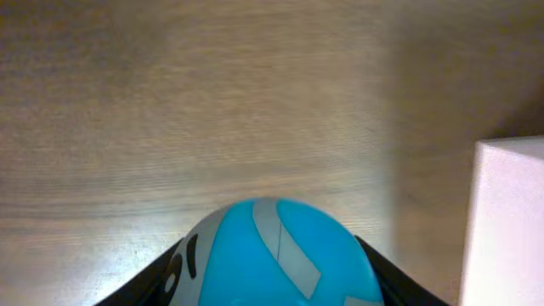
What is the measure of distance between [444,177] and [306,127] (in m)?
0.113

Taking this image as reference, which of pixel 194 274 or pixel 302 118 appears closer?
pixel 194 274

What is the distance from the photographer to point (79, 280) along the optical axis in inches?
9.20

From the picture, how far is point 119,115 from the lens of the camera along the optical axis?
200 mm

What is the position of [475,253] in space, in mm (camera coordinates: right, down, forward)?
(159, 78, 213)

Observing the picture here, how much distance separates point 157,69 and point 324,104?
4.71 inches

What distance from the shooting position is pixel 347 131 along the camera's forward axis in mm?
201

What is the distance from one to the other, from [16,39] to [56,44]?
2.7cm

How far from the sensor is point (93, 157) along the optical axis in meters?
0.208

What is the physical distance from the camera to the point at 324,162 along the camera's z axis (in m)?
0.207

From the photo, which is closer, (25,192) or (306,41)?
(306,41)

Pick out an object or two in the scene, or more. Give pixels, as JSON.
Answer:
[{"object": "round blue-and-grey toy", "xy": [276, 254]}]

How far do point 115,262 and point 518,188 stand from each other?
298mm

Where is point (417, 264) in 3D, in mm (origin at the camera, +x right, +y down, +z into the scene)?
(120, 92, 226)

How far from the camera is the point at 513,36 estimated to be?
0.605ft

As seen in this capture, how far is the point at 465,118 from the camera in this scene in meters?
0.198

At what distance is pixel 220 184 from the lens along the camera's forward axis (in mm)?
212
